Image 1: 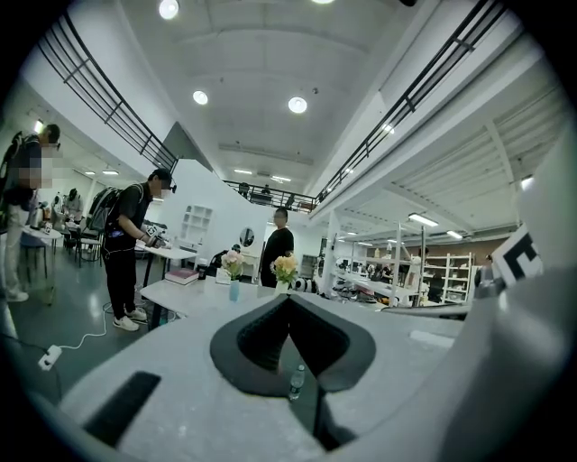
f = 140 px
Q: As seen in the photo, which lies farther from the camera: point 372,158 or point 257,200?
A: Point 257,200
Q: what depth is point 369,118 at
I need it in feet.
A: 10.1ft
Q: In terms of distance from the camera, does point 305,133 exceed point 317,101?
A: Yes
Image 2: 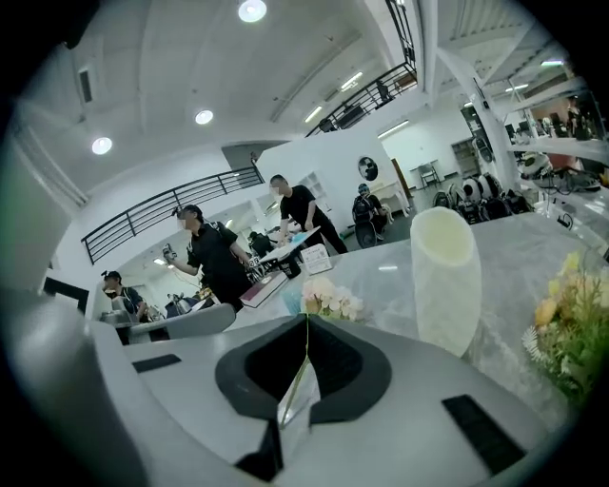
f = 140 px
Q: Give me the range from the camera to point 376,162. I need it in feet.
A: 8.9ft
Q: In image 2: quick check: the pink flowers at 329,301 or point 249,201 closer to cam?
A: The pink flowers at 329,301
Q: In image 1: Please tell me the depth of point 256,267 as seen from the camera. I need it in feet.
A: 12.1ft
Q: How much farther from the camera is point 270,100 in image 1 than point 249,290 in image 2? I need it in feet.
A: 10.0ft
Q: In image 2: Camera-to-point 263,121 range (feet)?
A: 17.4ft
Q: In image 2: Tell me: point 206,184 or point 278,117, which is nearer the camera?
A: Point 206,184
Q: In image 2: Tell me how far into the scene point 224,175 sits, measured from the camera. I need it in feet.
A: 13.9ft
